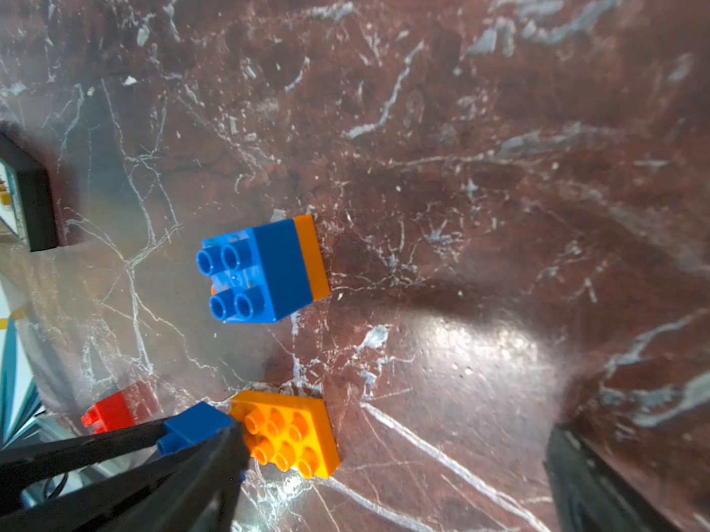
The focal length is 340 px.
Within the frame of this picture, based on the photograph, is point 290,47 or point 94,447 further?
point 94,447

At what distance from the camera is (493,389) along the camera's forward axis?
111mm

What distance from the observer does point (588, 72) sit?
7.4cm

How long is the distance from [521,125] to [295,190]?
8.8cm

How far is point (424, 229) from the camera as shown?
111 millimetres

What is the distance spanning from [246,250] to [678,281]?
0.122 m

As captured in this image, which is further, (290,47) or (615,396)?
(290,47)

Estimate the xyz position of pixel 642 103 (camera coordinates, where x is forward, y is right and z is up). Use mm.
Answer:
(69, 65, 34)

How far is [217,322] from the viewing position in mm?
205

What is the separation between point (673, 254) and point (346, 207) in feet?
0.320

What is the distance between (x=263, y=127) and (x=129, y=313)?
0.203 meters

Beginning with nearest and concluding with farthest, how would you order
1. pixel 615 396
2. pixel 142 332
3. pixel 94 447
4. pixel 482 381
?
pixel 615 396 < pixel 482 381 < pixel 94 447 < pixel 142 332

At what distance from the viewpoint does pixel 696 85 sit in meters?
0.063

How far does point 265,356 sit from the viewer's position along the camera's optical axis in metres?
0.184

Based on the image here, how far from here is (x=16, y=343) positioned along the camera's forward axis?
571mm

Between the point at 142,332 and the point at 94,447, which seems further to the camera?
the point at 142,332

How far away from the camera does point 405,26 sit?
9.7cm

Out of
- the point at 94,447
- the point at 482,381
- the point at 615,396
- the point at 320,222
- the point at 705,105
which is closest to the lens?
the point at 705,105

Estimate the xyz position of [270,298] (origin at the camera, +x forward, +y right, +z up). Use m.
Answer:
(0.122, -0.028, -0.010)

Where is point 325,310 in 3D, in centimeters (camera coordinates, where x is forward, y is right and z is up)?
(14.9, -1.2, -1.7)

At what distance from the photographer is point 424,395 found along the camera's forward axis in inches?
5.08

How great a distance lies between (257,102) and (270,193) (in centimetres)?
3.4
